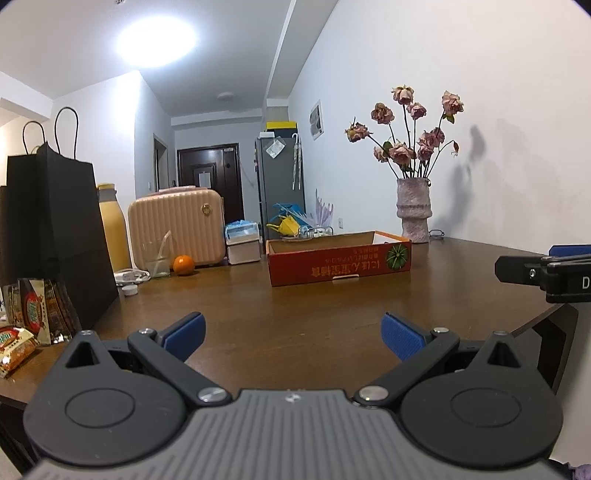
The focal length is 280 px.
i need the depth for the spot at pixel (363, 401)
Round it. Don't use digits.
Six centimetres.

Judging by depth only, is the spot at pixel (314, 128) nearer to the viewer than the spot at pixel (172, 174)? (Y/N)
Y.

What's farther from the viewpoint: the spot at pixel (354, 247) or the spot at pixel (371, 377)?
The spot at pixel (354, 247).

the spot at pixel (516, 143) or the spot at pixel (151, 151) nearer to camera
The spot at pixel (516, 143).

